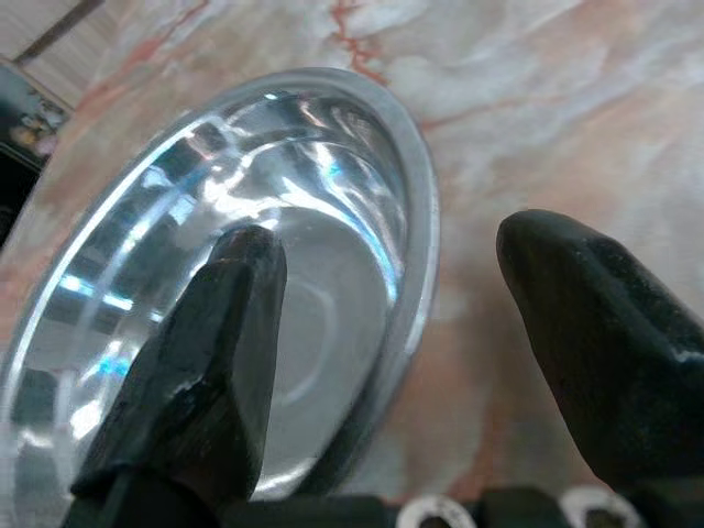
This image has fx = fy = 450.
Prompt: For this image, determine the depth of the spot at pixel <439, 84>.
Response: 6.9 inches.

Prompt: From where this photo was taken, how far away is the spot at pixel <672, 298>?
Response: 2.5 inches.

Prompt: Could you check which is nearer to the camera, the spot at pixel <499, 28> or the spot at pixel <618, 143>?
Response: The spot at pixel <618, 143>.

